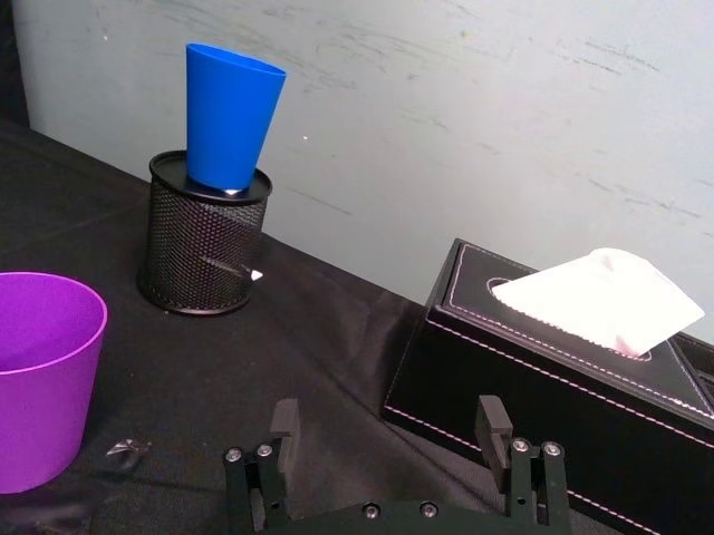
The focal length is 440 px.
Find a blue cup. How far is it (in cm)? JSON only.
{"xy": [234, 88], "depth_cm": 26.0}
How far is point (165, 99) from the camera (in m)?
0.752
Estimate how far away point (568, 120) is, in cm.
55.7
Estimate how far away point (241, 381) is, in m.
0.283
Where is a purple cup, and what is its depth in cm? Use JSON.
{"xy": [52, 317], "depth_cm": 20.2}
